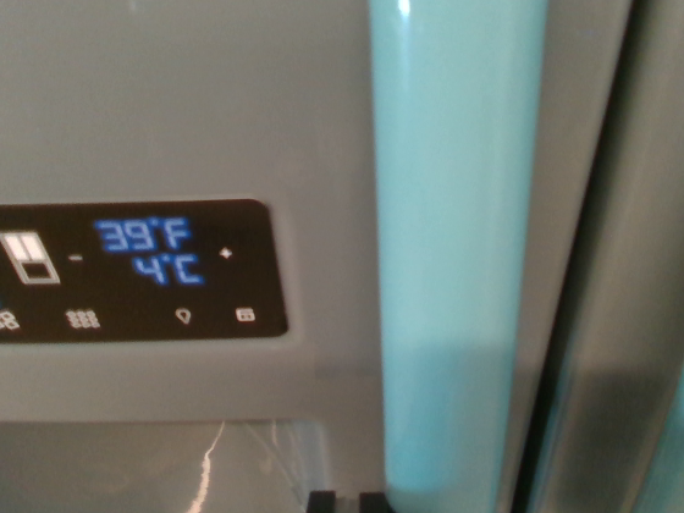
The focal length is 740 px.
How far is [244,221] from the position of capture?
144 mm

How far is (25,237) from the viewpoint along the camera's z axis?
0.493 feet

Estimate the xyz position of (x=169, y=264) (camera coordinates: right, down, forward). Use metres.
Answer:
(-0.035, 0.002, 0.150)

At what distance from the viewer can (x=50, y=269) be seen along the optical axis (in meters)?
0.15

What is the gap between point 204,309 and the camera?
0.15 m

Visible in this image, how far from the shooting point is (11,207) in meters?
0.15

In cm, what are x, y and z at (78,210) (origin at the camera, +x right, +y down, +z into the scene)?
(-5.1, -0.9, 14.5)

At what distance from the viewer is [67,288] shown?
156 mm

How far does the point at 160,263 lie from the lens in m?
0.15

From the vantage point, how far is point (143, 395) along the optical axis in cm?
16.1

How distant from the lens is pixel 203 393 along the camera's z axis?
0.16 m

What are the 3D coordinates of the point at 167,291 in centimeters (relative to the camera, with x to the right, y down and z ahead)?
(-3.6, 0.7, 15.3)
